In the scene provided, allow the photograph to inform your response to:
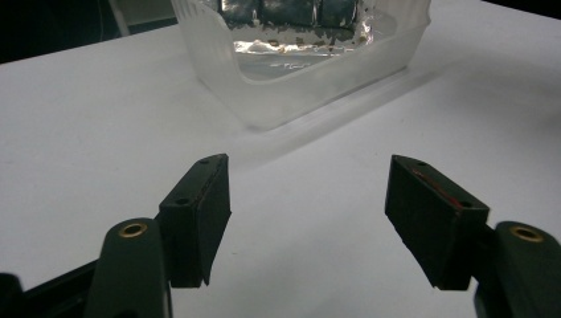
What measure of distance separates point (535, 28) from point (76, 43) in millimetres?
1746

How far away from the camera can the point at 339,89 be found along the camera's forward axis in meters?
0.27

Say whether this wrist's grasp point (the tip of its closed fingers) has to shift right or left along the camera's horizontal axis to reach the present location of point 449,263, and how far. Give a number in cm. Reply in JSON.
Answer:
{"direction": "right", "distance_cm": 3.2}

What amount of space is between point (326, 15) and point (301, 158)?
0.18 m

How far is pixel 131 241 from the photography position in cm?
6.2

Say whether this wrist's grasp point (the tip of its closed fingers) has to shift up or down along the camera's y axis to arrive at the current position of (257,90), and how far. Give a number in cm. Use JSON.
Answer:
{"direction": "up", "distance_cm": 5.7}

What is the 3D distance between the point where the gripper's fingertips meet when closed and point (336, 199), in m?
0.09

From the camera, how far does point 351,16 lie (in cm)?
29.8

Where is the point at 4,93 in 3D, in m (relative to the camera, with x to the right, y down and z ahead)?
(-0.268, -0.064, 0.277)

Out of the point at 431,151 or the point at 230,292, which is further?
the point at 431,151

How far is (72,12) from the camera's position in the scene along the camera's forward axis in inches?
53.82

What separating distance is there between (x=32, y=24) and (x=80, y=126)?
1.44 metres

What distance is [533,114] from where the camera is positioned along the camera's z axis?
27.0 centimetres

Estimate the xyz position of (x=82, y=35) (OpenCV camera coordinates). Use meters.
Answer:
(-1.032, -0.646, 1.482)

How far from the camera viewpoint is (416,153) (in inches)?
9.06

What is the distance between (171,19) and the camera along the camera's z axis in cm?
152.6

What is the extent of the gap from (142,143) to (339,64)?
17.6 centimetres

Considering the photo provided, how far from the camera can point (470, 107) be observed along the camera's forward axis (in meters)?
0.28

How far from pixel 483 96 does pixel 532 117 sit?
0.04m

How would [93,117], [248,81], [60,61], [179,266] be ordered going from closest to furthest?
1. [179,266]
2. [248,81]
3. [93,117]
4. [60,61]

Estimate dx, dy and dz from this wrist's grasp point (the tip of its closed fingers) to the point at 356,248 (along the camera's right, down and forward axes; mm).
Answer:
(36, 46, 58)

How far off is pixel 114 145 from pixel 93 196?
5.2 cm

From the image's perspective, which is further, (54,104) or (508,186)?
(54,104)

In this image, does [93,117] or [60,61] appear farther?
[60,61]

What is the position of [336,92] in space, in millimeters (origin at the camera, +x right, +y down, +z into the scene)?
(52, -63, 269)

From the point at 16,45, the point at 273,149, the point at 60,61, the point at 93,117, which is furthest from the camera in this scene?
the point at 16,45

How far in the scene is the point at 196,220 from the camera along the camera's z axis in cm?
6.9
